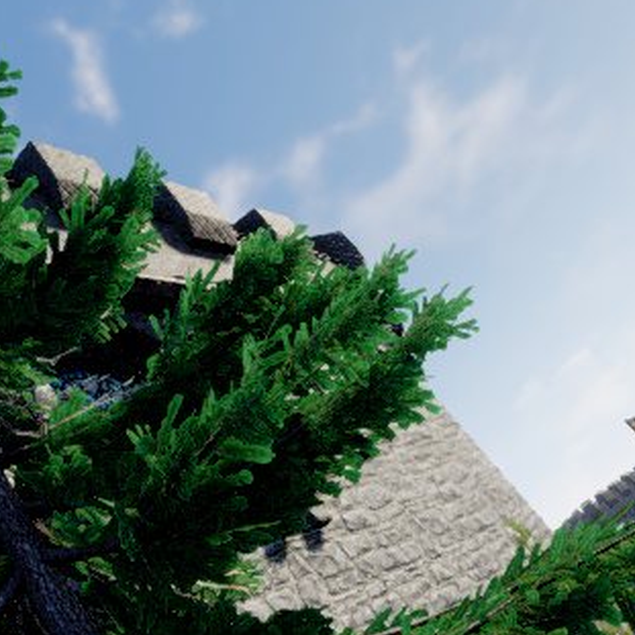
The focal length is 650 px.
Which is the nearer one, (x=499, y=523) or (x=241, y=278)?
(x=241, y=278)

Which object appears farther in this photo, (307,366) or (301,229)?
(301,229)

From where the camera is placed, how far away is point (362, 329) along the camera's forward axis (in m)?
2.18

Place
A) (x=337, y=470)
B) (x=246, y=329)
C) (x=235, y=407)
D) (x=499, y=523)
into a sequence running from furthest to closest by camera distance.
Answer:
1. (x=499, y=523)
2. (x=246, y=329)
3. (x=337, y=470)
4. (x=235, y=407)

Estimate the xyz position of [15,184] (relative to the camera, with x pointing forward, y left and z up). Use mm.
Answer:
(12711, 5428, 2232)

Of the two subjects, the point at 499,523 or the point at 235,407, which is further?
the point at 499,523

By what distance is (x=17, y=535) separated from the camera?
3.29 m

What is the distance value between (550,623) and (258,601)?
741cm

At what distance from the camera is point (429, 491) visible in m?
13.4

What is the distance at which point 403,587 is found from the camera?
1030 cm

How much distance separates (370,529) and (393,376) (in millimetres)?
9253

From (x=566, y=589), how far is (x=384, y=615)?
1.37m

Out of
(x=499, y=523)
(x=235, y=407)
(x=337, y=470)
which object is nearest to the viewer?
(x=235, y=407)

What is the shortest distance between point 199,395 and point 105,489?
67 centimetres

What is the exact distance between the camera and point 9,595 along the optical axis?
10.1ft

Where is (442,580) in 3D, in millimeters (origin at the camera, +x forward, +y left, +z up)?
(11044, -2251, -4784)

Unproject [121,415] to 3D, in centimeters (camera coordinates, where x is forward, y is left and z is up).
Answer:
(353, 105, -55)

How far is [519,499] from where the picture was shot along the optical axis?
614 inches

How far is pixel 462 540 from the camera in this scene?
12.5m

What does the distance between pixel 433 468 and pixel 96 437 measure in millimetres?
11758

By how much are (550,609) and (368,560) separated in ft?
30.2

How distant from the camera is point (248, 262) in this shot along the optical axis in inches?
144

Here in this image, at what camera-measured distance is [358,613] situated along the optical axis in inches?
363
